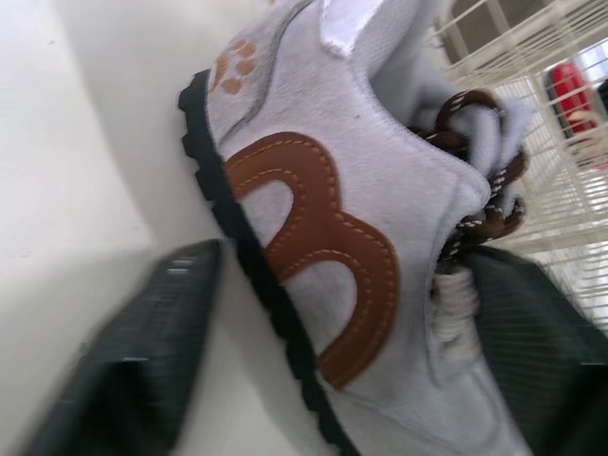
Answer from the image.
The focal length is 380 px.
The depth at the small grey shoe seen at (332, 247) is 9 centimeters.
Pixel (293, 363) is at a depth of 11 centimeters.
Straight-line distance, the small grey shoe seen at (332, 247) to pixel (73, 123): 7 centimeters.
Measured from the camera, pixel (73, 123) is 9 centimeters away.
